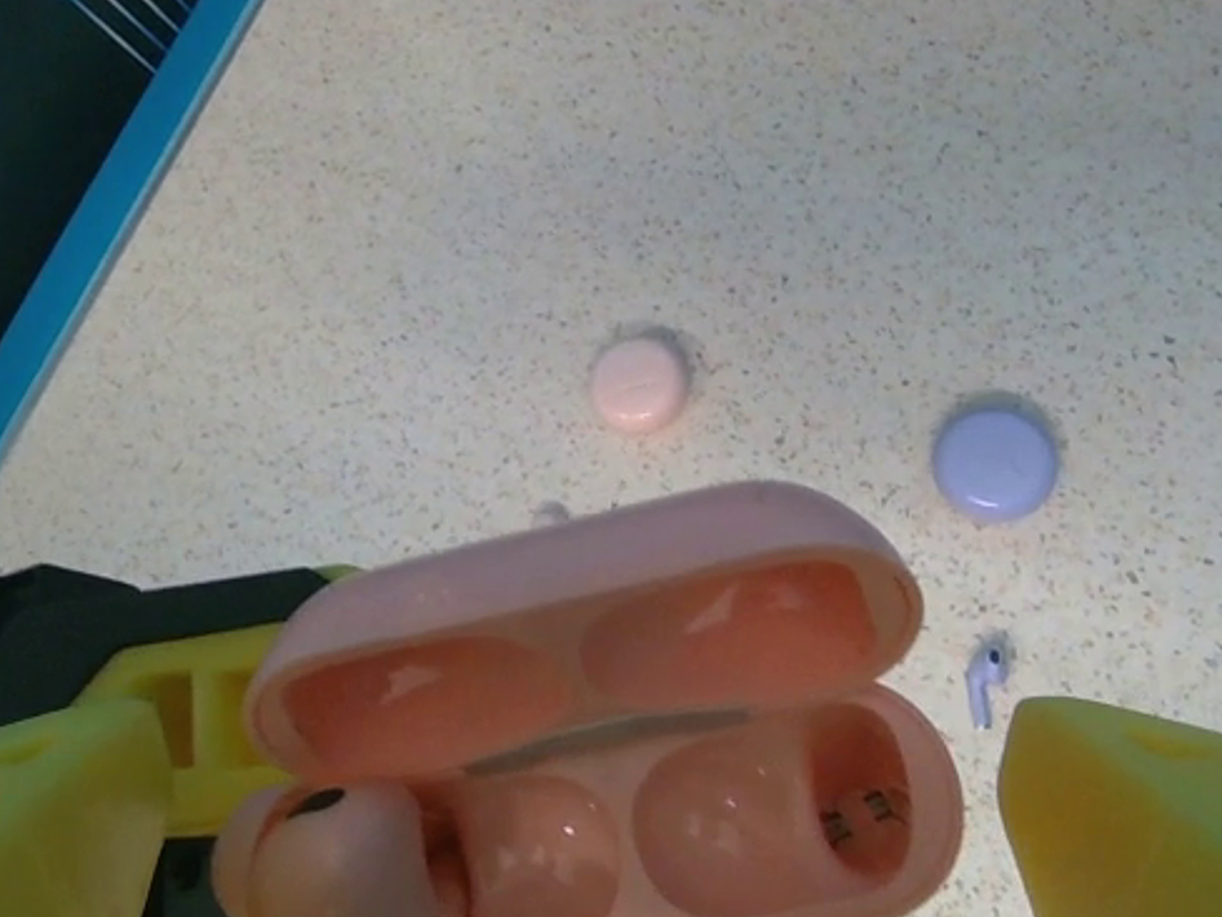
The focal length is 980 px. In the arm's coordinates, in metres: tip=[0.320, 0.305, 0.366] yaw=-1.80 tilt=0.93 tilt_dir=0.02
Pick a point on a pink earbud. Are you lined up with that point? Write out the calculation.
Pink earbud: pixel (331, 875)
Spot straight below the gripper: (581, 747)
Offset right in the picture ≈ -0.022 m
Offset up in the picture ≈ -0.011 m
Picture right, in the arm's axes = (cos(yaw), sin(yaw)) = (cos(-1.80), sin(-1.80)) = (-0.227, -0.974)
Picture up, in the arm's axes = (-sin(yaw), cos(yaw)) = (0.974, -0.227)
Move = offset right × picture right + offset up × picture up = -0.022 × (-0.227, -0.974) + (-0.011) × (0.974, -0.227) = (-0.006, 0.024) m
Target = tip + move = (0.320, 0.305) + (-0.006, 0.024) = (0.314, 0.329) m
Distance to move = √((-0.006)² + 0.024²) = 0.025 m
Lined up (within 0.02 m)? 0.025 ≥ 0.02, so no
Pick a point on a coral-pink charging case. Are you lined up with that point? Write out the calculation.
Coral-pink charging case: pixel (649, 747)
Spot straight below the gripper: (581, 747)
Offset right in the picture ≈ 0.006 m
Offset up in the picture ≈ 0.000 m
Picture right, in the arm's axes = (cos(yaw), sin(yaw)) = (cos(-1.80), sin(-1.80)) = (-0.227, -0.974)
Picture up, in the arm's axes = (-sin(yaw), cos(yaw)) = (0.974, -0.227)
Move = offset right × picture right + offset up × picture up = 0.006 × (-0.227, -0.974) + 0.000 × (0.974, -0.227) = (-0.001, -0.006) m
Target = tip + move = (0.320, 0.305) + (-0.001, -0.006) = (0.319, 0.299) m
Distance to move = √((-0.001)² + (-0.006)²) = 0.006 m
Lined up (within 0.02 m)? 0.006 < 0.02, so yes
